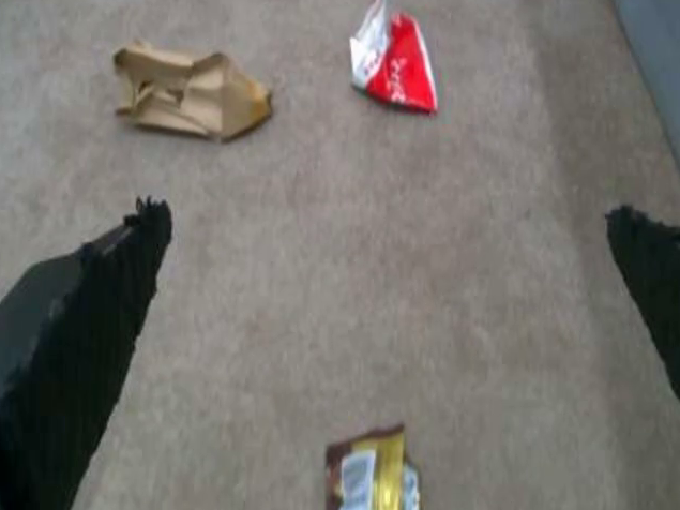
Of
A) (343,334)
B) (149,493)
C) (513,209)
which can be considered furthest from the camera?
(513,209)

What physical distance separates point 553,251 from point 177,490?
1.168ft

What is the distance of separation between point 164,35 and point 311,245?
1.315 feet

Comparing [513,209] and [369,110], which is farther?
[369,110]

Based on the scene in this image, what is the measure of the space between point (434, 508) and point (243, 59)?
0.510 metres

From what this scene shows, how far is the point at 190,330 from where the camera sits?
45.6cm

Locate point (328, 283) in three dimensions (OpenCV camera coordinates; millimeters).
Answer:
(-10, 19, 476)

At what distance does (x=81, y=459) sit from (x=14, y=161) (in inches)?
24.48

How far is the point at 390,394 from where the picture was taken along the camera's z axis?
1.353 ft

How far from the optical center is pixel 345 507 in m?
0.347

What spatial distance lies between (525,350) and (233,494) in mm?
242

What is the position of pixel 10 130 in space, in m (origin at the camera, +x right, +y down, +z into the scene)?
(-0.401, -0.114, 0.633)

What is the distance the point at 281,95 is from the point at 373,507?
42.2 centimetres

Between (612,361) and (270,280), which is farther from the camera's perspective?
(270,280)

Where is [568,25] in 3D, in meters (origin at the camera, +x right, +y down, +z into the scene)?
(0.320, -0.242, 0.712)

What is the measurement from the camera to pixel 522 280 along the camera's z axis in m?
0.469

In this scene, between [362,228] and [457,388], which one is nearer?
[457,388]

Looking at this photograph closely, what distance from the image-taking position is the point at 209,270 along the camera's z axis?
19.36 inches

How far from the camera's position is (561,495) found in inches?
14.29

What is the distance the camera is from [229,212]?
534 millimetres

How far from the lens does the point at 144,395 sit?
42.3cm

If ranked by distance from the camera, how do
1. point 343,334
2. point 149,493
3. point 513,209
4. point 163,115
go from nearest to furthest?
point 149,493, point 343,334, point 513,209, point 163,115

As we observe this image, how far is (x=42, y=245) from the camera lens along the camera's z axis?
52.2 cm
